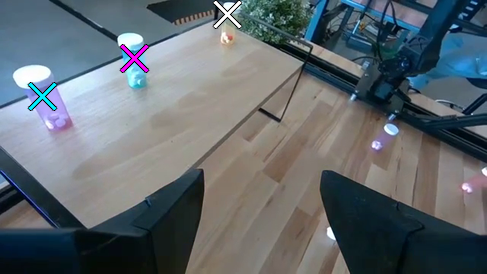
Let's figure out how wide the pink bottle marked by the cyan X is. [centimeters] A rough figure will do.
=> 3 centimetres.
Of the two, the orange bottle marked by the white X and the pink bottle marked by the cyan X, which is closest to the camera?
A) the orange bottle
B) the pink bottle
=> B
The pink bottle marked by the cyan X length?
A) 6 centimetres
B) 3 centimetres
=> A
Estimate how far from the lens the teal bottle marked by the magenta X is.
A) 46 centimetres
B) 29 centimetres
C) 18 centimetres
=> B
